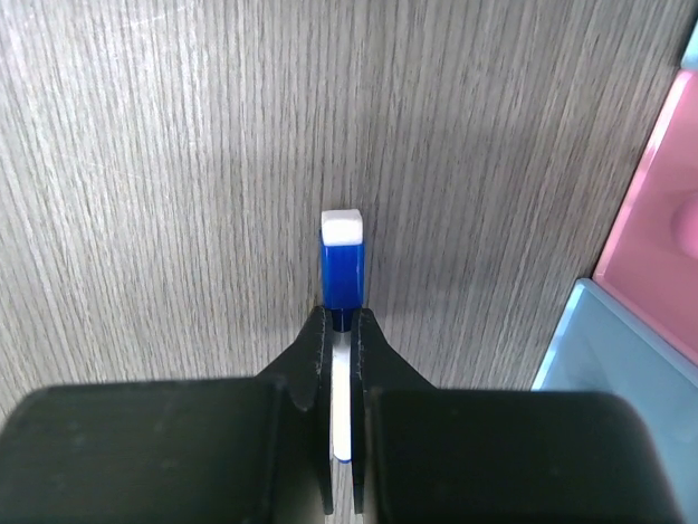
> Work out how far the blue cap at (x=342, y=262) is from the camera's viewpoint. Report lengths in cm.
12.9
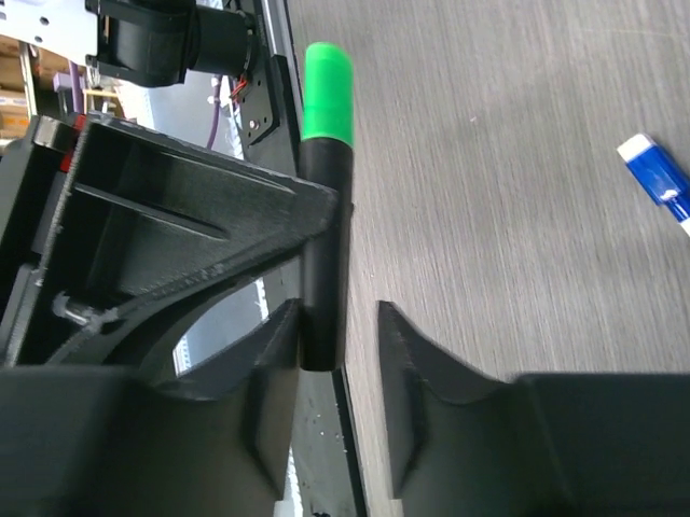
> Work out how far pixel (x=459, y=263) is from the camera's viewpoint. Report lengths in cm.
27.2
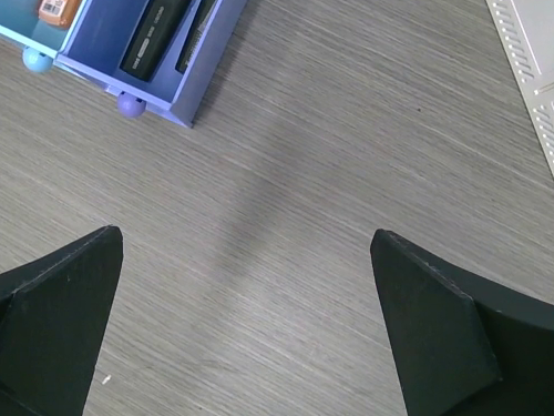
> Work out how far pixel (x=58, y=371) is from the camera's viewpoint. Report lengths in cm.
10.1
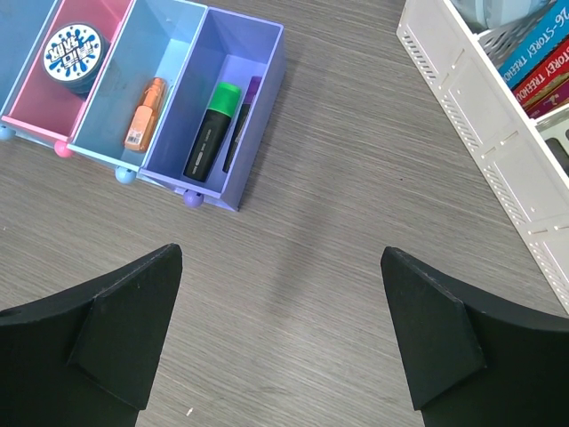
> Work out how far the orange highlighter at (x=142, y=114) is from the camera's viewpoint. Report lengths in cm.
36.3
